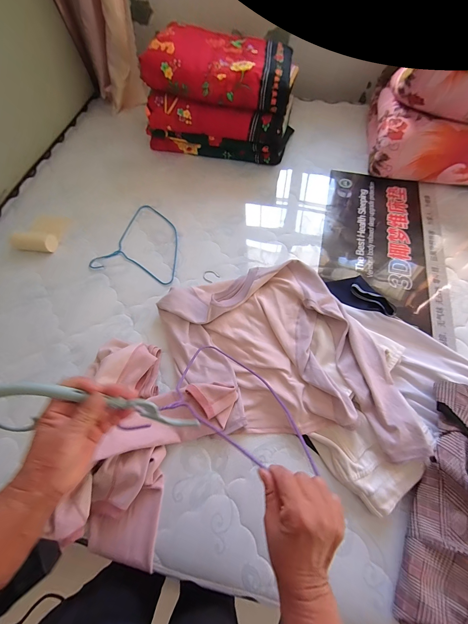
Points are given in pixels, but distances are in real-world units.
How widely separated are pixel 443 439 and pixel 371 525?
231mm

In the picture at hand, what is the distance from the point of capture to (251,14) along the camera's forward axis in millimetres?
1200

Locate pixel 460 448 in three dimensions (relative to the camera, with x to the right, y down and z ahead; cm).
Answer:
(45.0, 27.0, 52.8)

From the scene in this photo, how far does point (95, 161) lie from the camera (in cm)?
110.7

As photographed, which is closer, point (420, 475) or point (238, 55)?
point (420, 475)

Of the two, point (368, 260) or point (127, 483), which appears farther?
point (368, 260)

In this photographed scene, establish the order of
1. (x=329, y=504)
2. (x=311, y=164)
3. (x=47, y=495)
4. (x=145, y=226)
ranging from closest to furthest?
(x=47, y=495) → (x=329, y=504) → (x=145, y=226) → (x=311, y=164)

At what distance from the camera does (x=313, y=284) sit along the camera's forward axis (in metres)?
0.72

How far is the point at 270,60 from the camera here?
91.8cm

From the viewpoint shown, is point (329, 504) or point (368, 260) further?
point (368, 260)

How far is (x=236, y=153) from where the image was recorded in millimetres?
1044

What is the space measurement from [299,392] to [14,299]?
85.5 centimetres

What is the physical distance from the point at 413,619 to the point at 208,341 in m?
0.64

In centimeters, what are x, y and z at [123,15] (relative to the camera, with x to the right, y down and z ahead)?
(-43.7, -117.2, 105.0)

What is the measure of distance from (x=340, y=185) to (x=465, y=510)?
976mm

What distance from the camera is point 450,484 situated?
1.695 ft

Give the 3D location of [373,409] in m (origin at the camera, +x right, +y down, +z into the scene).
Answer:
(0.308, 0.214, 0.586)

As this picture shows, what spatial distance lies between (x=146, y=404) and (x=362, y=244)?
820 mm

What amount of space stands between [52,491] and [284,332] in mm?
545

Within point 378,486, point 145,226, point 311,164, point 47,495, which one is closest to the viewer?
point 47,495

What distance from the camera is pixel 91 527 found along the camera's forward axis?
54.4 cm

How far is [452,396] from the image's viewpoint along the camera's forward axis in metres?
0.58

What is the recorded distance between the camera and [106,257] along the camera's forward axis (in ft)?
2.84
